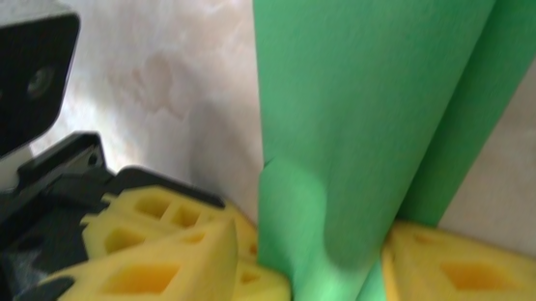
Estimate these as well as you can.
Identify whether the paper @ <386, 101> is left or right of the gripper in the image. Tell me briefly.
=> My answer: right.
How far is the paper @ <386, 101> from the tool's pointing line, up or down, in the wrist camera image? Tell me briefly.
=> 0.04 m up.
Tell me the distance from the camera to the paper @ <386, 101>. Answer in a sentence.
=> It's about 0.07 m away.
